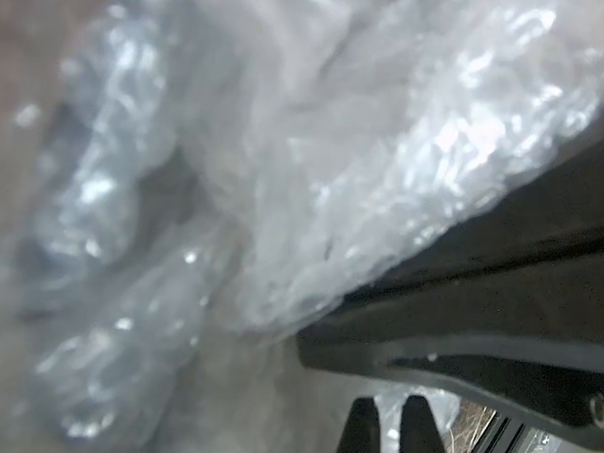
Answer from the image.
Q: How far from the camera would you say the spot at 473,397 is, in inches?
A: 4.0
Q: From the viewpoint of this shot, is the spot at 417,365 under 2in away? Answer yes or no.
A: no
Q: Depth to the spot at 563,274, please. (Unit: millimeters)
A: 71
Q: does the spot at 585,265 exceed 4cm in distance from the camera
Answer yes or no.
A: yes
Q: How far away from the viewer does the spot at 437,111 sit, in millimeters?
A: 52
